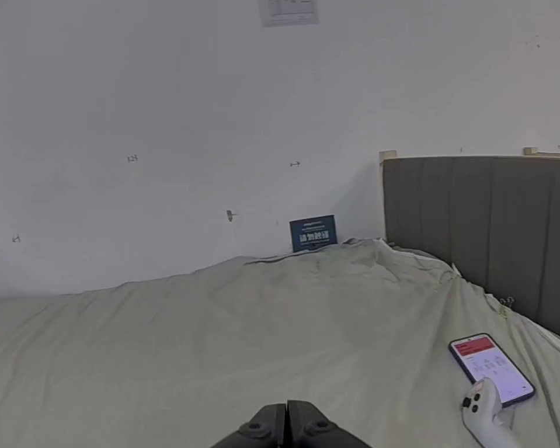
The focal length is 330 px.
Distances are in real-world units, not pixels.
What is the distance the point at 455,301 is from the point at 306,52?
3.411ft

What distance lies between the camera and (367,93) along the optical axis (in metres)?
1.228

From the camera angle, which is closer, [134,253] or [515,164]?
[515,164]

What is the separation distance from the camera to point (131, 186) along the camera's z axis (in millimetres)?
1201

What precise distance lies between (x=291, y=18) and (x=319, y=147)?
0.535 meters

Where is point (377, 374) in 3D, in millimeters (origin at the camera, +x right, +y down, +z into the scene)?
(147, 224, 449)

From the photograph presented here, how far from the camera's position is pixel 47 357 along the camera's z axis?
2.039 feet

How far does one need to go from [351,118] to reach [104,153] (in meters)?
0.962

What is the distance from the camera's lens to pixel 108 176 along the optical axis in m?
1.188

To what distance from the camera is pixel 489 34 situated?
121.6 centimetres

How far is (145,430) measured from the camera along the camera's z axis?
15.64 inches

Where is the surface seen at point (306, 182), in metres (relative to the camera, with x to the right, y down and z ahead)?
(0.102, -0.159, 1.263)

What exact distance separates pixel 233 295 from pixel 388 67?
106.0cm

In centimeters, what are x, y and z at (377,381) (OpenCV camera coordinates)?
(14.3, 22.9, 43.6)

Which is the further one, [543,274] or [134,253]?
[134,253]

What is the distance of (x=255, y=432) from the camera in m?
0.078

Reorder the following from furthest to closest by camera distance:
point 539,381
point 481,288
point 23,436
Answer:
point 481,288, point 23,436, point 539,381

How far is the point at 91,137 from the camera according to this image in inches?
45.58

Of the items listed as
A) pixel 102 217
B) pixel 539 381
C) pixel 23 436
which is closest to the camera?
pixel 539 381

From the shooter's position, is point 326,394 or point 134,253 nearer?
point 326,394

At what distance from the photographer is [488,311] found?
519mm

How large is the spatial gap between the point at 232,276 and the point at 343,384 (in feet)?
2.136

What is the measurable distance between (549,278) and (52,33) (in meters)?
1.789
